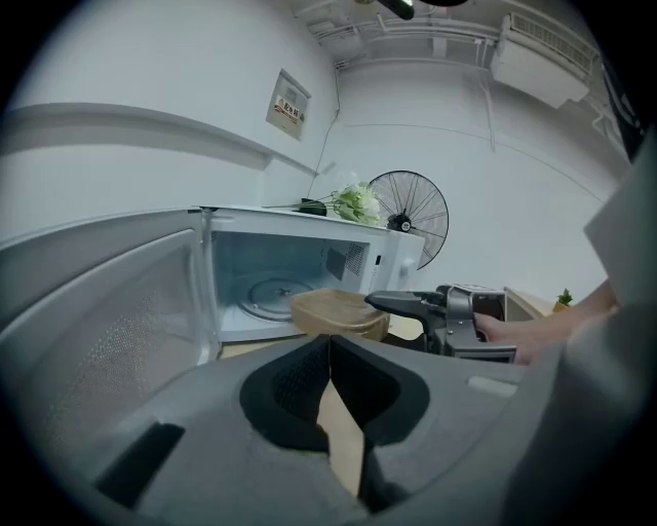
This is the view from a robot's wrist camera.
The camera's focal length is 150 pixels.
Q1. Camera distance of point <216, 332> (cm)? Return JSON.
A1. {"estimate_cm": 21.8}

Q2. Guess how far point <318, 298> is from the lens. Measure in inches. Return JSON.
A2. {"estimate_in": 10.3}

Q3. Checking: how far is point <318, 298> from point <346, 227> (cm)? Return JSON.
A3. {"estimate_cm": 13.4}

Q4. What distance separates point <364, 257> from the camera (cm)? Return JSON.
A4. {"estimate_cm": 33.1}

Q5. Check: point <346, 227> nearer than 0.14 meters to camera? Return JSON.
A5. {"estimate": false}

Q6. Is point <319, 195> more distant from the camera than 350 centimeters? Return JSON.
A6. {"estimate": false}

